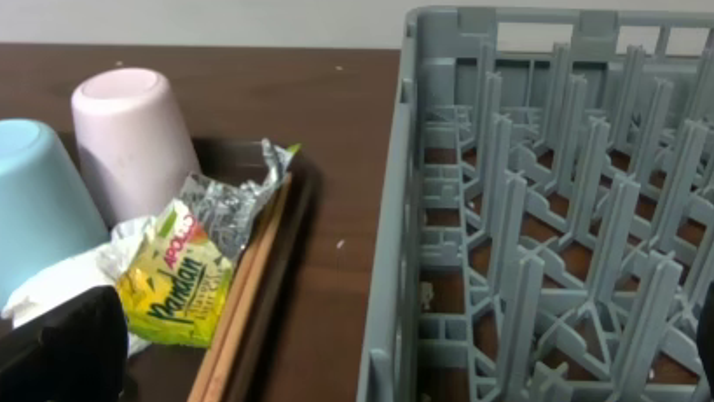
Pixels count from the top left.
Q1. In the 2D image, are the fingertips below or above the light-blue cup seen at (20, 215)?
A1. below

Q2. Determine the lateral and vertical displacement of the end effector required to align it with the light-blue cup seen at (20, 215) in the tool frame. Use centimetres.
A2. left by 19.7 and down by 8.6

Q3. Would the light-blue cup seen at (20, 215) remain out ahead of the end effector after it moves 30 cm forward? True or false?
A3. false

